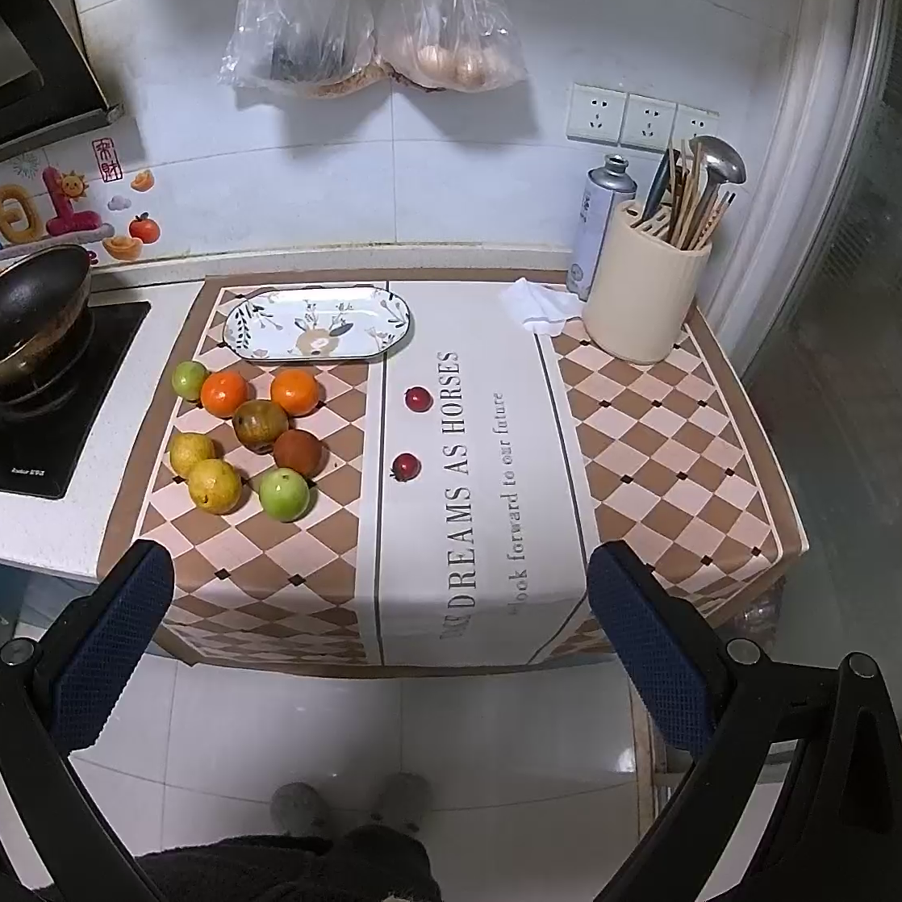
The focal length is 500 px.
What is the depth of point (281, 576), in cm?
49.2
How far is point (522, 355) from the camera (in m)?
0.689
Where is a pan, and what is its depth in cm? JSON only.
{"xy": [22, 314], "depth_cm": 69.8}
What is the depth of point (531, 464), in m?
0.572
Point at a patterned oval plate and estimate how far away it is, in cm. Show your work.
Pixel: (291, 324)
Opposite edges: (225, 325), (409, 322)
Span in the image = √((409 - 225)² + (325 - 322)²) = 184 px
Actual span ≈ 27.7 cm
Distance from the camera = focal length × actual span / span in the image = 500 × 27.7 / 184 = 75.3 cm
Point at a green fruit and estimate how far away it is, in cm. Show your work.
Pixel: (282, 492)
Opposite edges: (259, 494), (309, 494)
Span in the image = 309 - 259 = 50 px
Actual span ≈ 5.3 cm
Distance from the camera = focal length × actual span / span in the image = 500 × 5.3 / 50 = 53.0 cm
